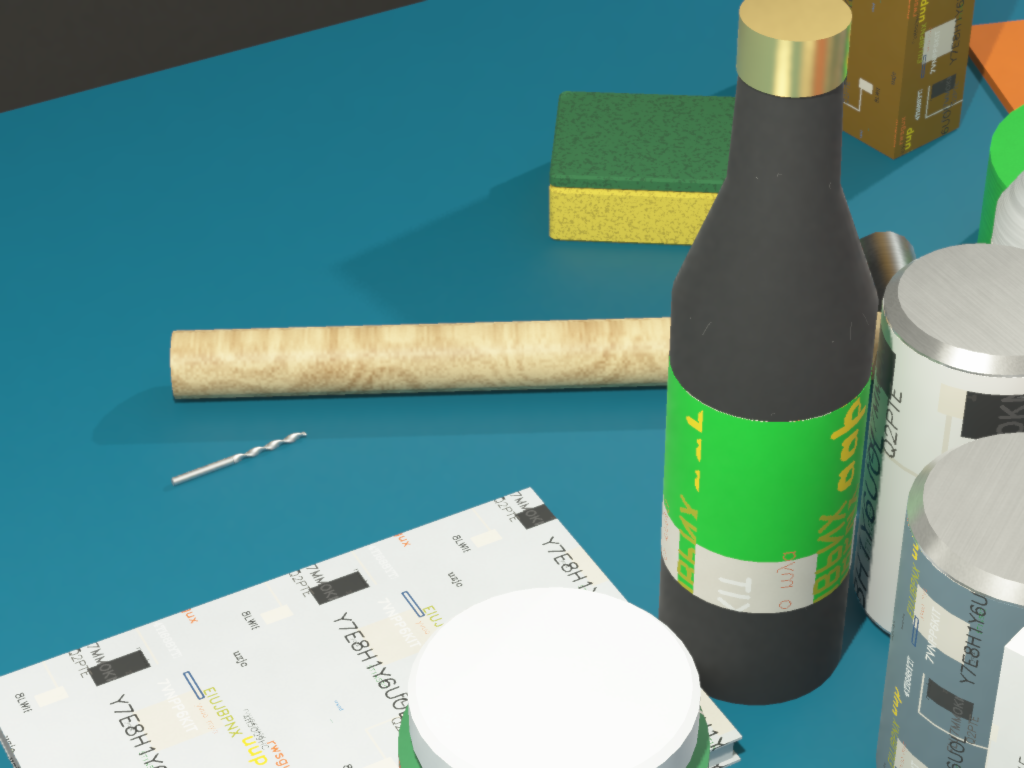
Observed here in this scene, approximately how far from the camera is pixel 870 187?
3.258ft

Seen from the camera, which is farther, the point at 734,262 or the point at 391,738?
the point at 391,738

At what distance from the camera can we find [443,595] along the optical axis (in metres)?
0.783

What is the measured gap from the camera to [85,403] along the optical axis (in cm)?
88.3

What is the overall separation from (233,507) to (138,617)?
61mm

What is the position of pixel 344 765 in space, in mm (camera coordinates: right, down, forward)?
(-51, 115, 724)

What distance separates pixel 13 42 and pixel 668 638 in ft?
2.090

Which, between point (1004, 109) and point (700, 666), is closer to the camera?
point (700, 666)

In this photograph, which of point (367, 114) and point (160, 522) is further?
point (367, 114)

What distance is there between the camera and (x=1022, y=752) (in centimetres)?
56.4

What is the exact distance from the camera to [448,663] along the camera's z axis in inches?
23.19

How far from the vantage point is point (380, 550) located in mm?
801

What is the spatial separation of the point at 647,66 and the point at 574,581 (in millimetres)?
354

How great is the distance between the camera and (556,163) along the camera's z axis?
3.117 feet

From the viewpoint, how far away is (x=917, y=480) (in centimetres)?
67.9

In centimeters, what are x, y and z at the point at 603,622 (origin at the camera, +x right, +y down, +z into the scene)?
(2.3, 6.0, 60.0)

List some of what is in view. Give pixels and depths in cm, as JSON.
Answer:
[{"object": "bottle", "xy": [770, 377], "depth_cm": 67.8}, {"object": "sponge", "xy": [637, 166], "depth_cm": 94.8}]
